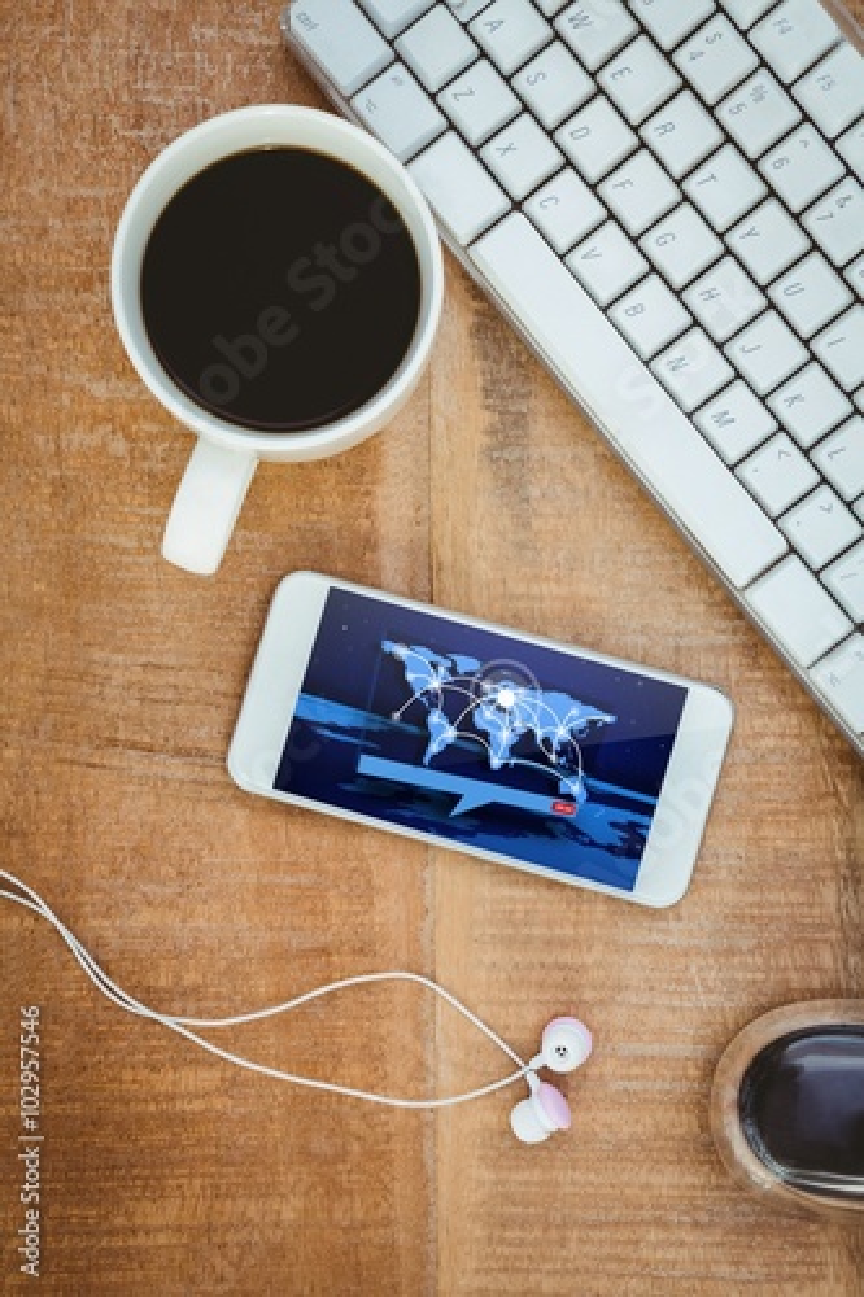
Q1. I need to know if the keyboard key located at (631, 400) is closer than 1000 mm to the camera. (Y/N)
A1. Y.

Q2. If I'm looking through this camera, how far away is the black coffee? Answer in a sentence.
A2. Measured from the camera, the black coffee is 565 mm away.

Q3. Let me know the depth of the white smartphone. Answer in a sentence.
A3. The distance between the lens and the white smartphone is 614 mm.

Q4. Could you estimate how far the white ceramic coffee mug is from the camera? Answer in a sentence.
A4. The depth at the white ceramic coffee mug is 535 mm.

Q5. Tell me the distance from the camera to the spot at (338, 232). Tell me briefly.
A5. The depth of the spot at (338, 232) is 561 mm.

